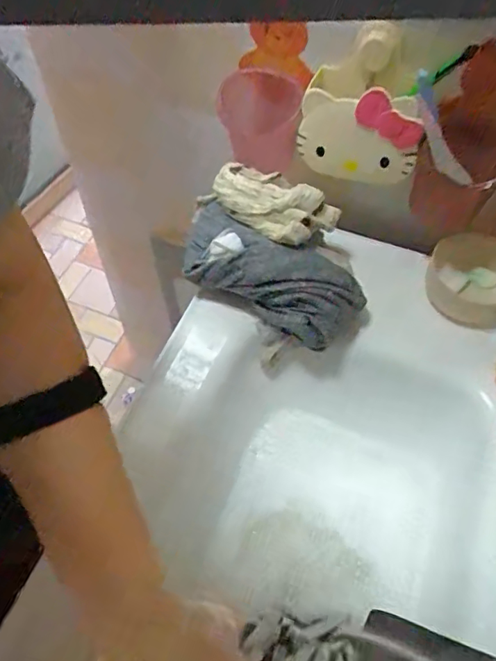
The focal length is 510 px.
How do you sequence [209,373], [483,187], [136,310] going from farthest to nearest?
[136,310] → [209,373] → [483,187]

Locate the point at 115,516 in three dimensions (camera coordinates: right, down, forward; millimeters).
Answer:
(-84, 118, 326)

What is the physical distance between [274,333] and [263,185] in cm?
16.5

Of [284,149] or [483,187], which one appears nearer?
[483,187]

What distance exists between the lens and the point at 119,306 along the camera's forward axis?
109.2 cm

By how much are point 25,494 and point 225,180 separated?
37.2cm

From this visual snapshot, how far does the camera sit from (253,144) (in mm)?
635

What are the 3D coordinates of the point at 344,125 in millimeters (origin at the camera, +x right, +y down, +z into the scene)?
(96, -202, 505)

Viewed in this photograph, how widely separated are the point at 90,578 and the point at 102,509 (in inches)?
1.61

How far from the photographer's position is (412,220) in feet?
1.991

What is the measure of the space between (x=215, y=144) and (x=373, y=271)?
10.85 inches

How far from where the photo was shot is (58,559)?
31.5 centimetres

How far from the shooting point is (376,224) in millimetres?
639

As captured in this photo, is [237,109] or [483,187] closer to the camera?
[483,187]

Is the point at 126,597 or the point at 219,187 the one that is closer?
the point at 126,597

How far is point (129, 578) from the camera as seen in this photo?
1.053 feet

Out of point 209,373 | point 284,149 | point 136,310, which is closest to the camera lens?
point 284,149

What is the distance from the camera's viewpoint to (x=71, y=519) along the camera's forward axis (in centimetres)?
32.0

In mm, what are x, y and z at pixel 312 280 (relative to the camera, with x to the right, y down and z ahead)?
(67, -52, 534)

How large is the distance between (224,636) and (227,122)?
56.6cm

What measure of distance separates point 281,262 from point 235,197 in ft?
0.294

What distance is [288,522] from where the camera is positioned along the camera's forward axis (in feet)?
1.932

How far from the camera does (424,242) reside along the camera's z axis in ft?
2.088
